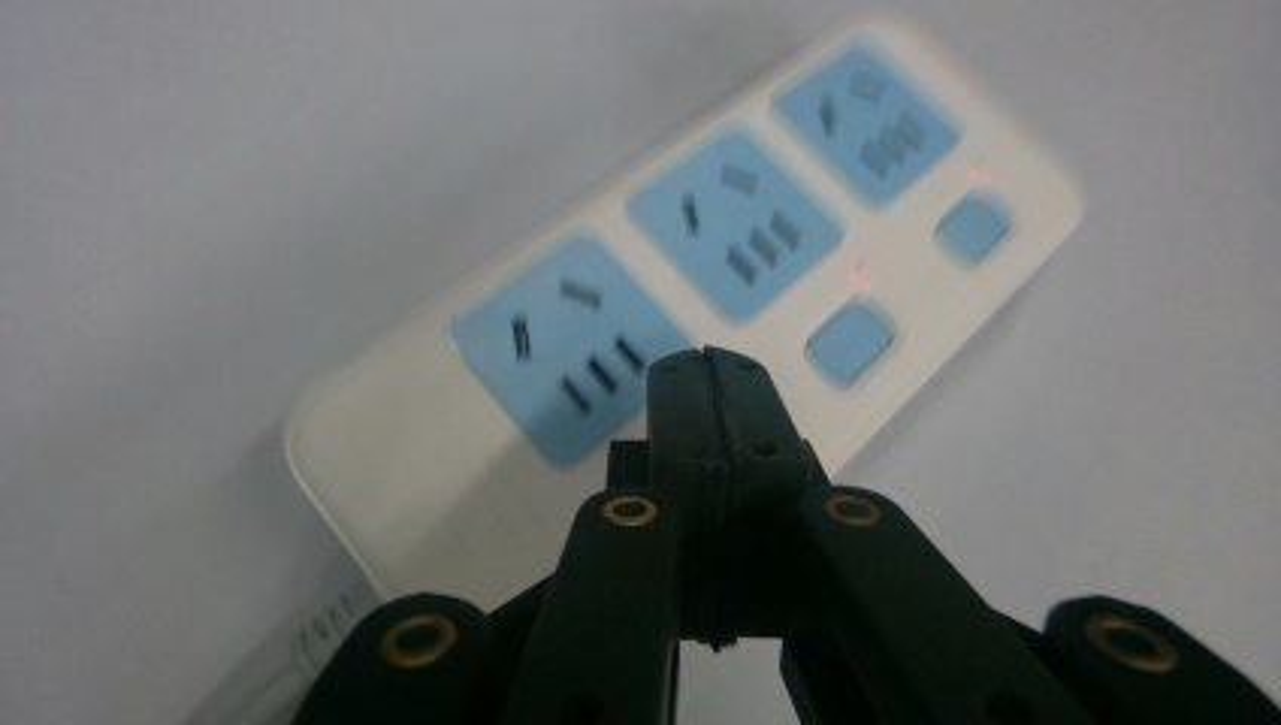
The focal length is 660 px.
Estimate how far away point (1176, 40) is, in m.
0.211
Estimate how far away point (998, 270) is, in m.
0.138
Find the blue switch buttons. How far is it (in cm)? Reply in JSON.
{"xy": [847, 339], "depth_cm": 12.7}
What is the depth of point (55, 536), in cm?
12.4
